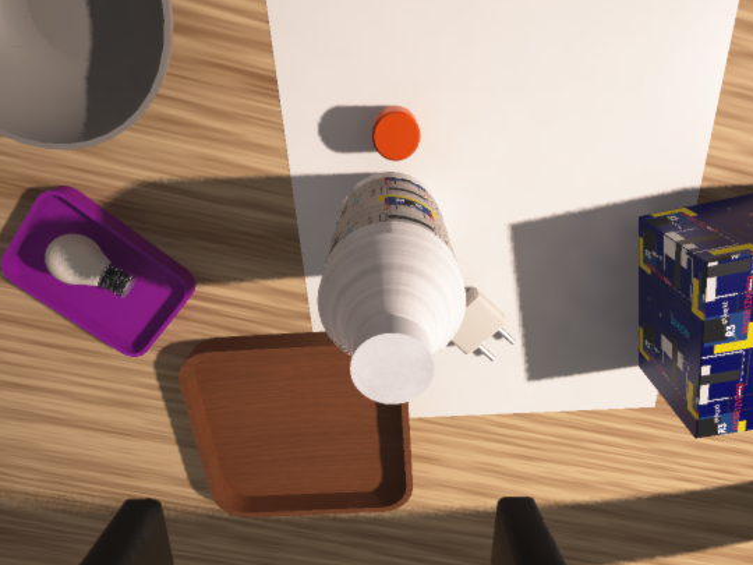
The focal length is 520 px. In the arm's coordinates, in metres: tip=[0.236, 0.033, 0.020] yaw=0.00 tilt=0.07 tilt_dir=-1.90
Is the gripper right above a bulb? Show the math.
Bulb: at (85, 265)
Where the gripper would land: (356, 321)
Gap right in the picture ~ -0.175 m
Gap up in the picture ~ -0.027 m, ignoring height (the point only appears above the landing spot because of the viewpoint)
Picture right, in the arm's axes = (cos(yaw), sin(yaw)) = (cos(0.00), sin(0.00)) = (1.000, 0.000)
Picture up, in the arm's axes = (-sin(yaw), cos(yaw)) = (0.000, 1.000)
Move = gap right * picture right + gap up * picture up = -0.175 * (1.000, 0.000) + (-0.027) * (0.000, 1.000) = (-0.175, -0.027) m
Target = tip + move = (0.236, 0.033) + (-0.175, -0.027) = (0.061, 0.006) m
Length of the move = sqrt((-0.175)**2 + (-0.027)**2) = 0.177 m
Lined up (within 0.02 m)? 0.177 >= 0.02, so no
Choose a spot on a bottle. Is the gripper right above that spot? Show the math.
Bottle: at (391, 286)
Where the gripper would land: (356, 321)
Gap right in the picture ~ 0.014 m
Gap up in the picture ~ 0.012 m
Picture right, in the arm's axes = (cos(yaw), sin(yaw)) = (cos(0.00), sin(0.00)) = (1.000, 0.000)
Picture up, in the arm's axes = (-sin(yaw), cos(yaw)) = (0.000, 1.000)
Move = gap right * picture right + gap up * picture up = 0.014 * (1.000, 0.000) + 0.012 * (0.000, 1.000) = (0.014, 0.012) m
Target = tip + move = (0.236, 0.033) + (0.014, 0.012) = (0.250, 0.045) m
Length of the move = sqrt(0.014**2 + 0.012**2) = 0.018 m
Lined up (within 0.02 m)? 0.018 < 0.02, so yes
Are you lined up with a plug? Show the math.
Plug: at (480, 324)
Where the gripper would land: (356, 321)
Gap right in the picture ~ 0.077 m
Gap up in the picture ~ -0.073 m
Picture right, in the arm's axes = (cos(yaw), sin(yaw)) = (cos(0.00), sin(0.00)) = (1.000, 0.000)
Picture up, in the arm's axes = (-sin(yaw), cos(yaw)) = (0.000, 1.000)
Move = gap right * picture right + gap up * picture up = 0.077 * (1.000, 0.000) + (-0.073) * (0.000, 1.000) = (0.077, -0.073) m
Target = tip + move = (0.236, 0.033) + (0.077, -0.073) = (0.313, -0.040) m
Length of the move = sqrt(0.077**2 + (-0.073)**2) = 0.106 m
Lined up (within 0.02 m)? 0.106 >= 0.02, so no
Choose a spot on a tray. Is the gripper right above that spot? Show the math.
Tray: at (293, 428)
Where the gripper would land: (356, 321)
Gap right in the picture ~ -0.060 m
Gap up in the picture ~ -0.176 m
Picture right, in the arm's axes = (cos(yaw), sin(yaw)) = (cos(0.00), sin(0.00)) = (1.000, 0.000)
Picture up, in the arm's axes = (-sin(yaw), cos(yaw)) = (0.000, 1.000)
Move = gap right * picture right + gap up * picture up = -0.060 * (1.000, 0.000) + (-0.176) * (0.000, 1.000) = (-0.060, -0.176) m
Target = tip + move = (0.236, 0.033) + (-0.060, -0.176) = (0.176, -0.143) m
Length of the move = sqrt((-0.060)**2 + (-0.176)**2) = 0.186 m
Lined up (within 0.02 m)? 0.186 >= 0.02, so no
